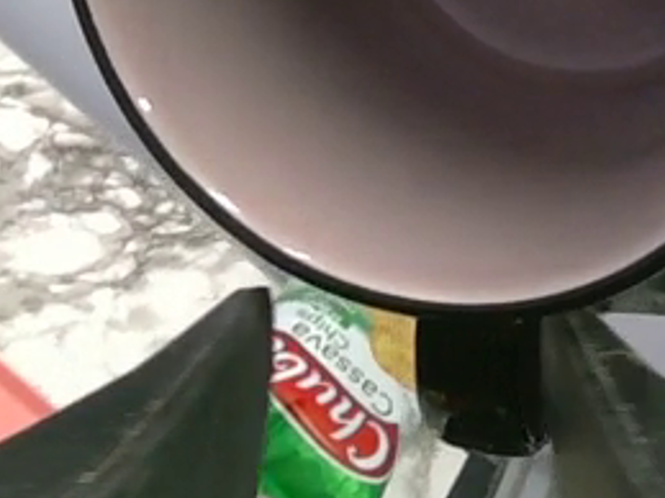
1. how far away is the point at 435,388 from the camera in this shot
The depth is 5.7 inches.
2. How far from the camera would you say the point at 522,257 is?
Maybe 4.8 inches.
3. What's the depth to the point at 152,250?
About 30.9 inches from the camera.
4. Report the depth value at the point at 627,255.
Approximately 4.3 inches.
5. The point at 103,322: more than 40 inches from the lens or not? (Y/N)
N.
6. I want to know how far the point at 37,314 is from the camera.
Looks like 26.6 inches.
